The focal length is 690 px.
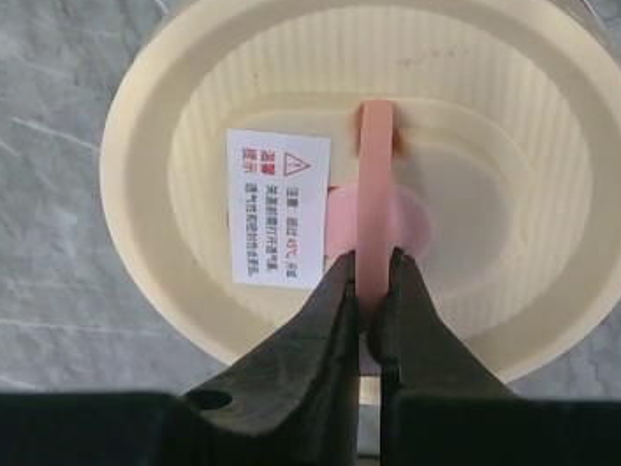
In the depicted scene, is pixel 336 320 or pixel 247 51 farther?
pixel 247 51

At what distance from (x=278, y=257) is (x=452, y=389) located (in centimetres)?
8.1

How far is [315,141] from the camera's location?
0.442 feet

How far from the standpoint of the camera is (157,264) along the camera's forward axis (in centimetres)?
16.1

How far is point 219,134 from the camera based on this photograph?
0.460 feet

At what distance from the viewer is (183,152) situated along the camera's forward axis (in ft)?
0.48

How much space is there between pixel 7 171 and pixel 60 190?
1.9cm

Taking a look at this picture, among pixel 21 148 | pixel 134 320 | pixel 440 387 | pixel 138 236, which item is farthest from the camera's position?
pixel 134 320

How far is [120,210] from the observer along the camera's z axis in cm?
15.2

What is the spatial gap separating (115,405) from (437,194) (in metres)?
0.11

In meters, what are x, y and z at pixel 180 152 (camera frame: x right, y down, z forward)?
(-0.026, -0.017, 0.146)

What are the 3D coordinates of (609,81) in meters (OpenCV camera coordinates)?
(0.053, -0.027, 0.116)

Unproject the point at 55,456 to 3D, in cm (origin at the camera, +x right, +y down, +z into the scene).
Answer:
(-1.2, 1.0, 3.4)

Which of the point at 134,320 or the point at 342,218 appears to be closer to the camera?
the point at 342,218

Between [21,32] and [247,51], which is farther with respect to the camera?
[21,32]

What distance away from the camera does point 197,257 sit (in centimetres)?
16.3

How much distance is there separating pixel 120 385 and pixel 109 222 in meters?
0.18

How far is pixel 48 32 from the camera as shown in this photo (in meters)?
0.21

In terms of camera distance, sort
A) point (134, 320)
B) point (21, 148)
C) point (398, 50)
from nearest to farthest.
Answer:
point (398, 50), point (21, 148), point (134, 320)

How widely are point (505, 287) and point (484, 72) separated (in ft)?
0.17

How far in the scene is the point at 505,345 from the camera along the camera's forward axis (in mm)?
158

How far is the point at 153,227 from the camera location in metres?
0.16

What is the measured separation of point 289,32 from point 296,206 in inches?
1.44
